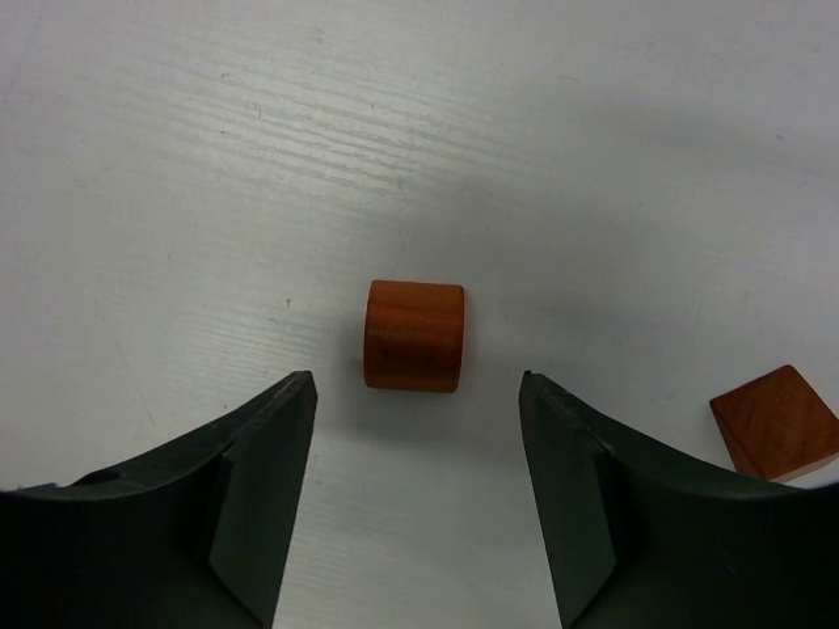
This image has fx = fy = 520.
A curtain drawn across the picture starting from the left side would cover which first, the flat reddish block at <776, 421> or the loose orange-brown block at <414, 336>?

the loose orange-brown block

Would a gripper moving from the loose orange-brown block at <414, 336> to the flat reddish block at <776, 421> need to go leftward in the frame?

no

